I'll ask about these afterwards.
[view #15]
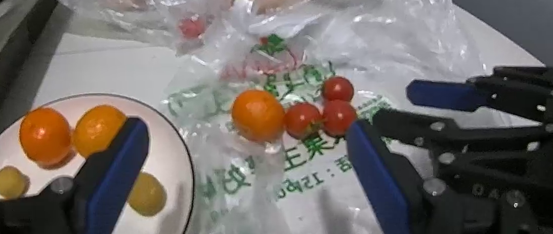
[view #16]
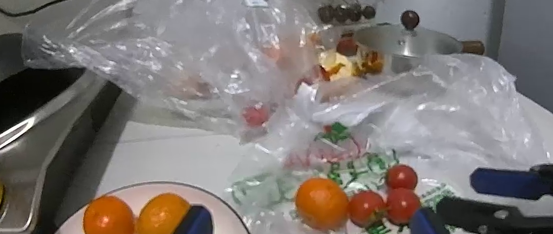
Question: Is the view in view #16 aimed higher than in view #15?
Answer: yes

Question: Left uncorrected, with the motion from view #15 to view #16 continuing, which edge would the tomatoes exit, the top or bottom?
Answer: bottom

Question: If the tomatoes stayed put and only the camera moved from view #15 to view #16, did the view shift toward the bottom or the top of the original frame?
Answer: the top

